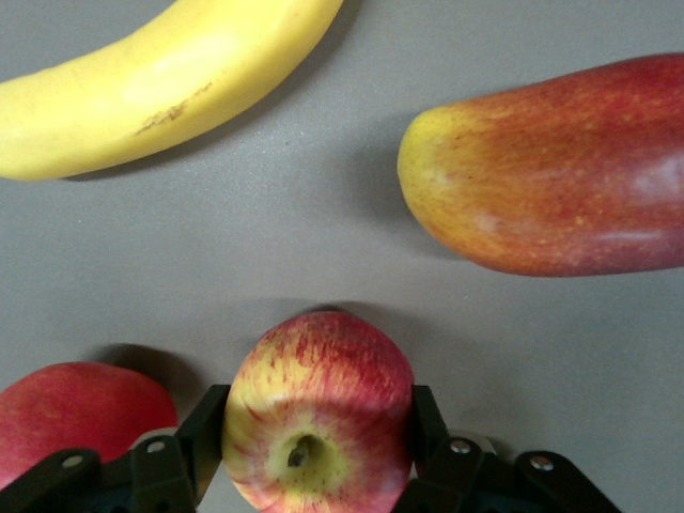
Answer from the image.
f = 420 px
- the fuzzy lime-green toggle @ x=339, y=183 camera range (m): No fuzzy lime-green toggle visible
- the apple @ x=319, y=421 camera range (m): 0.127
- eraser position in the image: No eraser in view
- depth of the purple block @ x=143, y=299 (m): Not in the image
- pinkish-red fruit position in the image: x=81, y=417
